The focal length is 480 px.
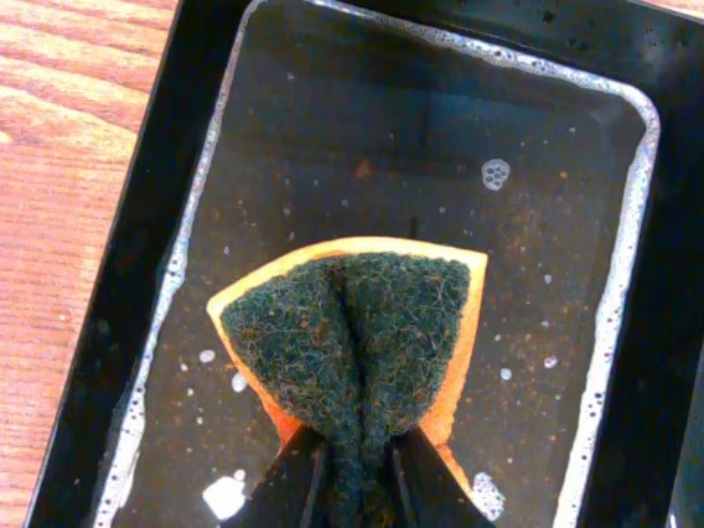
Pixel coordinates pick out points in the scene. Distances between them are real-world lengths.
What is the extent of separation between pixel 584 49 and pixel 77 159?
0.198 meters

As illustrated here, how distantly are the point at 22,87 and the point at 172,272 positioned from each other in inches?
3.61

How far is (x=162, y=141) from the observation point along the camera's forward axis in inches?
6.08

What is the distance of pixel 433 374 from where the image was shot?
3.39 inches

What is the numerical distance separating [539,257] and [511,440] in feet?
0.234

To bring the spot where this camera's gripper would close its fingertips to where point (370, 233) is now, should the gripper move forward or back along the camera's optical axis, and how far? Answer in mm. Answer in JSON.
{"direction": "forward", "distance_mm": 87}

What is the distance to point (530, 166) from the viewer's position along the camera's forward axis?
0.187 meters

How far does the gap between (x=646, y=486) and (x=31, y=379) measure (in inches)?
8.69

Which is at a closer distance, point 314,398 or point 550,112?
point 314,398

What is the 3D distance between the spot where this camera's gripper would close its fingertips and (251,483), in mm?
98

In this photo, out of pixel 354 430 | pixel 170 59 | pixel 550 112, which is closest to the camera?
pixel 354 430

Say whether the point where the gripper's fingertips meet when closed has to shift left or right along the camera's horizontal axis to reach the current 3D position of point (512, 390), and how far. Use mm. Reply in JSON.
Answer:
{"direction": "right", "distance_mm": 61}

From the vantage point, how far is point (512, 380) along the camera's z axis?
0.182 metres

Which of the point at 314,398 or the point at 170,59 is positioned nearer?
the point at 314,398

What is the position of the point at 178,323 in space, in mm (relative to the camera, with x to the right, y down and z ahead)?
(-64, 22, 175)

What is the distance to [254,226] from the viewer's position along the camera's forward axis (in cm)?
17.9

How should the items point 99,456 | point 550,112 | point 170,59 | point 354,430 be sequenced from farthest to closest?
point 550,112
point 99,456
point 170,59
point 354,430

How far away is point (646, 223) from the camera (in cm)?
18.6

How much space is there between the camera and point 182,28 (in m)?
0.149

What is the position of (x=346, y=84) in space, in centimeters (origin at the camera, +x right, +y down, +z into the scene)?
(-0.2, -7.0, 18.5)

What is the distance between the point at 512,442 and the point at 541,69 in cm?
14.7

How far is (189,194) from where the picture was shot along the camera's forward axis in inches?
7.01

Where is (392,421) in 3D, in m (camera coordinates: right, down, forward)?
(0.007, 0.027, 0.082)

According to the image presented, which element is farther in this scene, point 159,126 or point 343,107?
point 343,107

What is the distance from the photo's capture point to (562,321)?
7.25 inches

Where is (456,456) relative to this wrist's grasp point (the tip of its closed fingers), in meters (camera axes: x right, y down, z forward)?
(0.039, 0.039, 0.084)

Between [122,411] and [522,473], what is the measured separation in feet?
0.494
